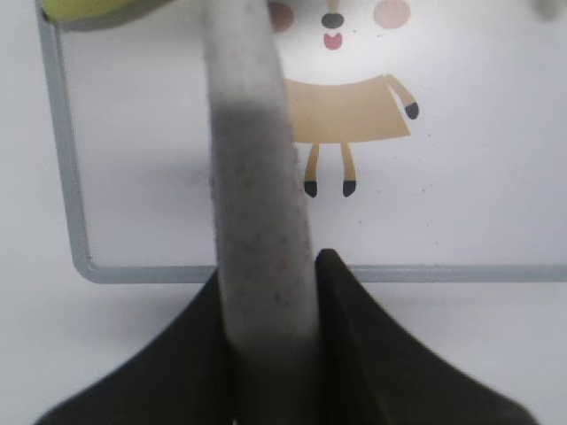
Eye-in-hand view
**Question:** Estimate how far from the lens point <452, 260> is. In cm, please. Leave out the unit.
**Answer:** 18.5

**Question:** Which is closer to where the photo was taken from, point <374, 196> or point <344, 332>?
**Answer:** point <344, 332>

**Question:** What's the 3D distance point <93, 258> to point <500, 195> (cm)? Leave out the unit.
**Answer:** 17.5

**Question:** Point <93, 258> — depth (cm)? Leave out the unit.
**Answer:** 19.4

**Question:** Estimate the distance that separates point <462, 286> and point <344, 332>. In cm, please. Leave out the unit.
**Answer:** 13.3

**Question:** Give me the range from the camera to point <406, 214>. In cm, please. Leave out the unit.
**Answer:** 18.1

